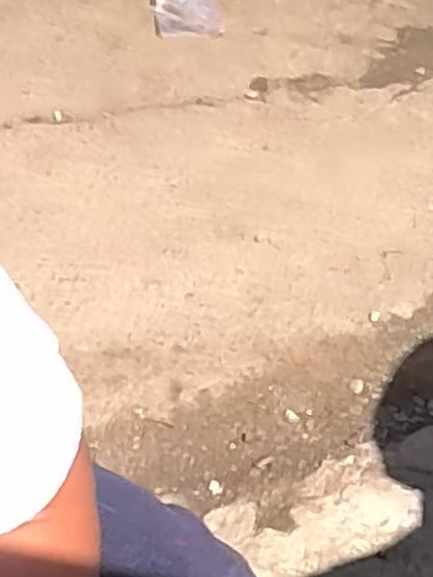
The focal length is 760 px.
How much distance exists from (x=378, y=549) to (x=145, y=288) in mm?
509

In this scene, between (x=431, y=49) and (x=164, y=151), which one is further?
(x=431, y=49)

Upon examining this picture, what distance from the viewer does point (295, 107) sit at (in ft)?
4.686

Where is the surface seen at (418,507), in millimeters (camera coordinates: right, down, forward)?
(228, 248, 835)

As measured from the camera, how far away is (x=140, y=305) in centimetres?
110.4

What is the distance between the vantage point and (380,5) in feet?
5.607

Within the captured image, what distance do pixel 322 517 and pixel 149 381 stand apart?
0.306 metres

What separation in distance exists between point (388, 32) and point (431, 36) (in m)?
0.092

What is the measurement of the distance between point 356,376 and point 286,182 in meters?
0.399

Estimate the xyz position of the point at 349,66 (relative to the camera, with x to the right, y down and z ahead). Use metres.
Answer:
(0.267, -0.441, 1.528)

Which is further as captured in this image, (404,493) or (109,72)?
(109,72)

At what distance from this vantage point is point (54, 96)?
4.672ft

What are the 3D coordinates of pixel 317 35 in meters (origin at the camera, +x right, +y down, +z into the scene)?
(0.210, -0.519, 1.588)

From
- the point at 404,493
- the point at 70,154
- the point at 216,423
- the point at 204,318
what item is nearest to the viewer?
the point at 404,493

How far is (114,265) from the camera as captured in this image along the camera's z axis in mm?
1158

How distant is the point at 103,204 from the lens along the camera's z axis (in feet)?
4.060

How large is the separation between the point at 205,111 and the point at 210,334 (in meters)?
0.501

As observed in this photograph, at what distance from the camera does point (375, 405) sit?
3.243ft

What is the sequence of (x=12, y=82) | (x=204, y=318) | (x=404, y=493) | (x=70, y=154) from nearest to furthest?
(x=404, y=493), (x=204, y=318), (x=70, y=154), (x=12, y=82)

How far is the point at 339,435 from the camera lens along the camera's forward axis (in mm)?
958

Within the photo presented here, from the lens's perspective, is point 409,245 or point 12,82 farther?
point 12,82

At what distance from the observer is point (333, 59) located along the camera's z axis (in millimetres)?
1531

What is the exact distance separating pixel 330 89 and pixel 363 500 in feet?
2.878
